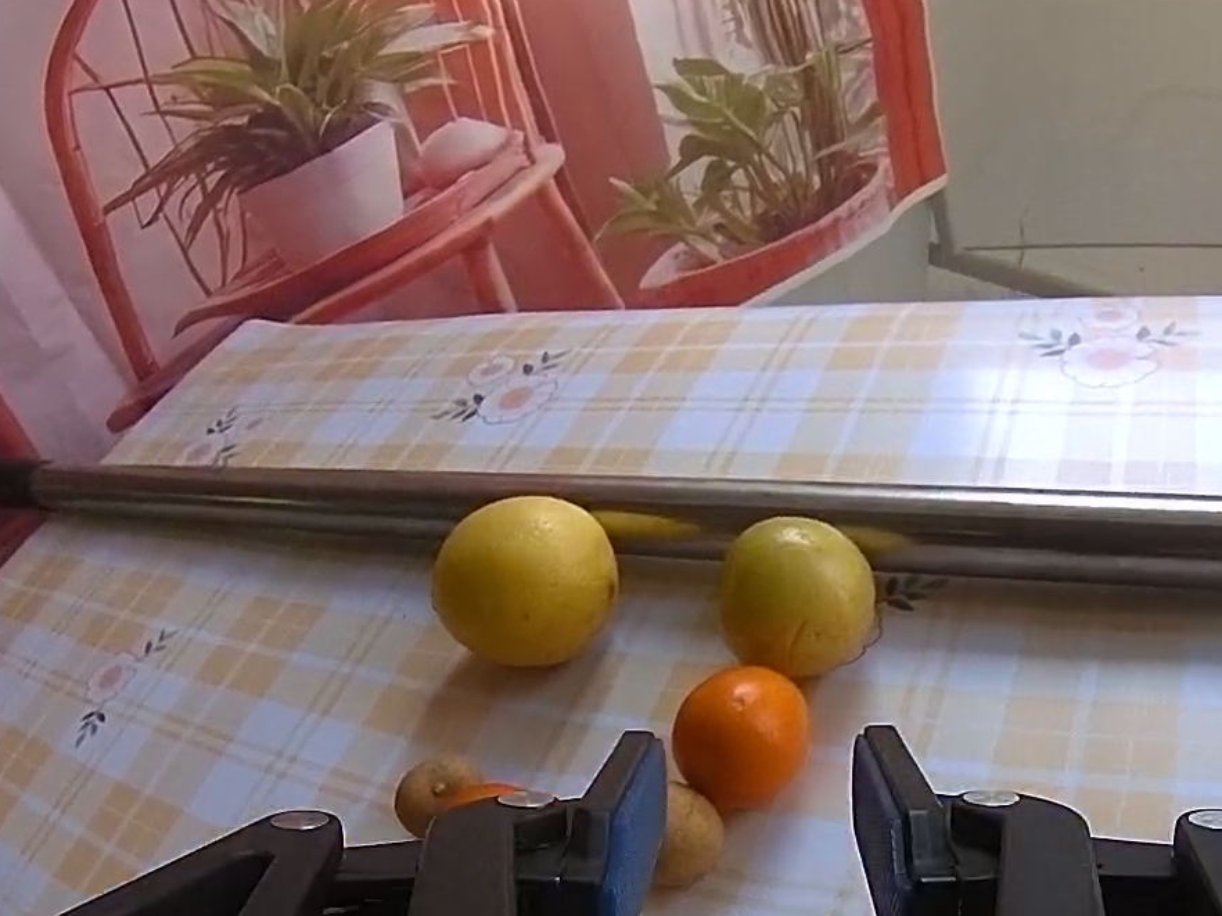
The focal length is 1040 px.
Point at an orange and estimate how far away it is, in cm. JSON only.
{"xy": [744, 726], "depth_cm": 26.1}
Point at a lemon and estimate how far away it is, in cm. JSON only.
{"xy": [528, 570], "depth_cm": 30.7}
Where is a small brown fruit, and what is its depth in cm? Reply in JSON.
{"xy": [690, 851], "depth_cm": 25.0}
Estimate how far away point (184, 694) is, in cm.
37.3
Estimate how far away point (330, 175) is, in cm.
75.8
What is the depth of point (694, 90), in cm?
95.8
